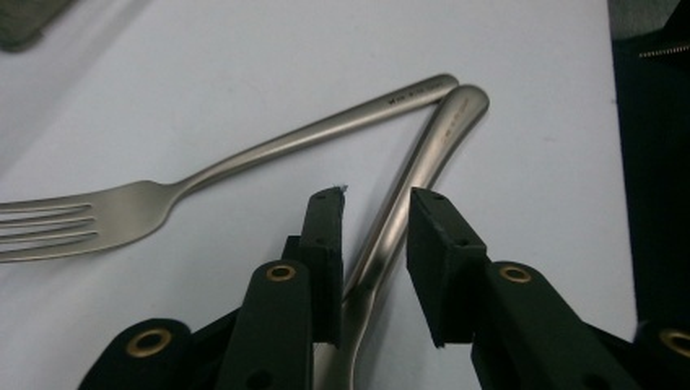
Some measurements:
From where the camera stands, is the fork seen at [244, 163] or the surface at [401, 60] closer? The fork seen at [244, 163]
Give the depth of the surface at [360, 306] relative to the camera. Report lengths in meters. 0.118 meters
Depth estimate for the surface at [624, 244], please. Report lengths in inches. 5.3 inches
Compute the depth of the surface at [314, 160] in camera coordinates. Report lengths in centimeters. 14.3 centimeters
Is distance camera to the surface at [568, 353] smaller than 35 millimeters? Nope
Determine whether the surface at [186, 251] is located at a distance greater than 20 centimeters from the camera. Nope
